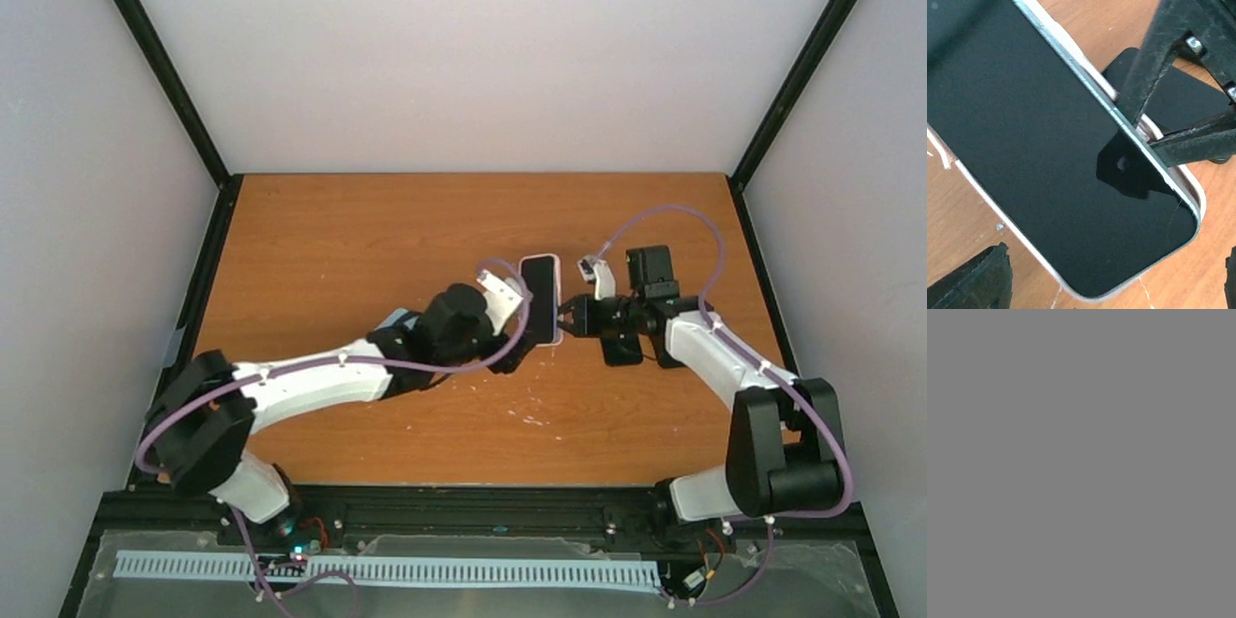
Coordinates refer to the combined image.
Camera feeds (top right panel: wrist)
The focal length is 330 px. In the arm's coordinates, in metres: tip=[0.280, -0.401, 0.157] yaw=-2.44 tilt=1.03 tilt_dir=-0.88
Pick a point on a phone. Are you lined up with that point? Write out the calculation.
Phone: pixel (1029, 121)
Where the gripper would land if lowered vertically: (1116, 301)
Offset right in the picture ≈ -0.037 m
Offset up in the picture ≈ 0.060 m
Picture right, in the arm's axes = (cos(yaw), sin(yaw)) = (cos(-2.44), sin(-2.44)) = (-0.764, -0.645)
Picture up, in the arm's axes = (-sin(yaw), cos(yaw)) = (0.645, -0.764)
Move = offset right × picture right + offset up × picture up = -0.037 × (-0.764, -0.645) + 0.060 × (0.645, -0.764) = (0.067, -0.022) m
Goal = tip + move = (0.280, -0.401) + (0.067, -0.022) = (0.347, -0.423) m
Length of the move = √(0.067² + (-0.022)²) = 0.071 m
Lined up (within 0.02 m)? 0.071 ≥ 0.02, so no
